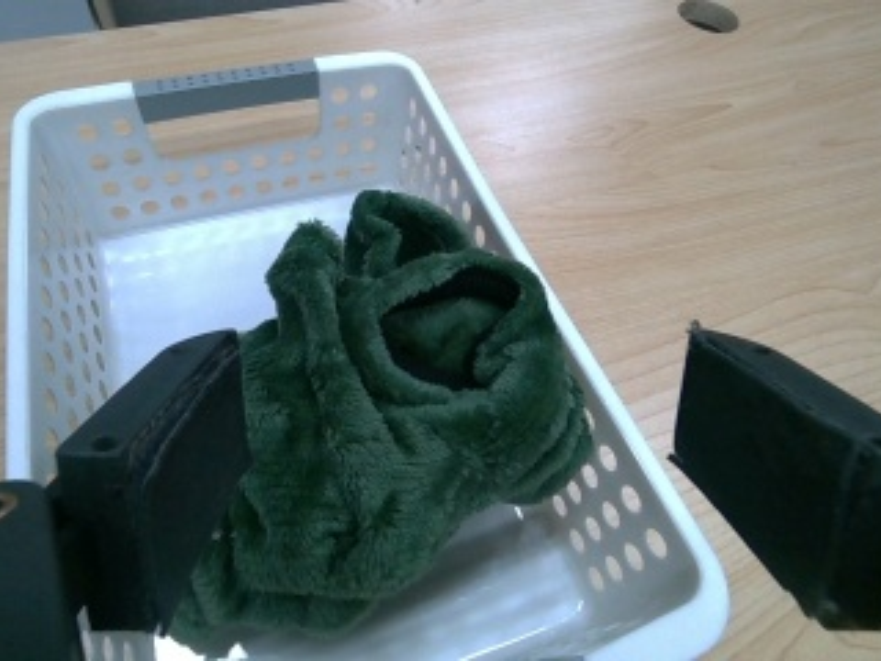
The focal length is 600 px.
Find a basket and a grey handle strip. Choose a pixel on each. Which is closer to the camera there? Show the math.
Basket: pixel (576, 576), depth: about 22.2 cm
Grey handle strip: pixel (177, 97), depth: about 25.6 cm
Depths: 22.2 < 25.6
Answer: basket
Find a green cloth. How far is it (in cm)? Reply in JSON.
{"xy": [417, 420], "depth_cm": 16.0}
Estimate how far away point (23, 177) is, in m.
0.218
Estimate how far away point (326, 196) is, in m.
0.321
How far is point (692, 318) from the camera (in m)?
0.301
